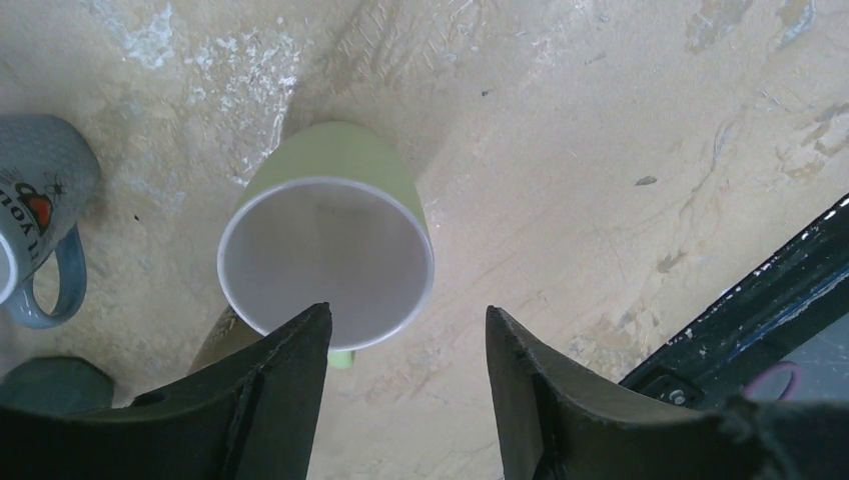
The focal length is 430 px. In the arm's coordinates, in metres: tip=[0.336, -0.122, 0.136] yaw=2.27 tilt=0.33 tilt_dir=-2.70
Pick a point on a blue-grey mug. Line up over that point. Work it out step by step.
Blue-grey mug: at (48, 160)
Going straight down, the gripper lands at: (402, 247)
Error right in the image ≈ -0.152 m
Error up in the image ≈ 0.032 m
Image right, in the arm's axes = (cos(yaw), sin(yaw)) = (cos(2.27), sin(2.27)) = (-0.644, 0.765)
Image up, in the arm's axes = (-sin(yaw), cos(yaw)) = (-0.765, -0.644)
Move = error right · image right + error up · image up = -0.152 · (-0.644, 0.765) + 0.032 · (-0.765, -0.644) = (0.073, -0.137) m
Target = tip + move = (0.336, -0.122) + (0.073, -0.137) = (0.409, -0.259) m
Distance to move = √(0.073² + (-0.137)²) = 0.155 m
Lined up before moving (within 0.02 m)? 0.155 ≥ 0.02, so no
